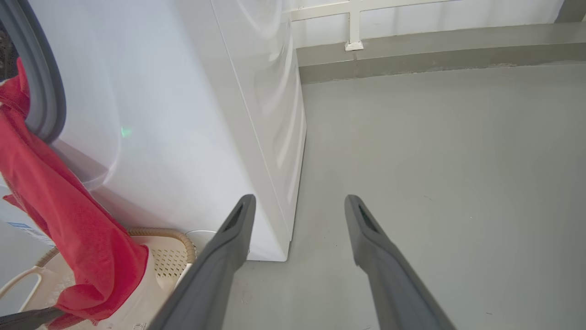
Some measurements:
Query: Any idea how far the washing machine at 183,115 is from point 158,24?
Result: About 6.9 cm.
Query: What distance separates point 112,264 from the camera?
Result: About 28.7 cm.
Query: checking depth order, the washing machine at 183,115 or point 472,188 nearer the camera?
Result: The washing machine at 183,115.
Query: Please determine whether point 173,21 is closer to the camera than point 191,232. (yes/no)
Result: Yes.
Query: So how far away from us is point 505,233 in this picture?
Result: About 40.6 cm.
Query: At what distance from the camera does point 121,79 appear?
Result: About 17.8 cm.
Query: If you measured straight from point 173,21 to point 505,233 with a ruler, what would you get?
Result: About 58.0 cm.
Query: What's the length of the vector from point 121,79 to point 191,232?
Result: About 24.8 cm.
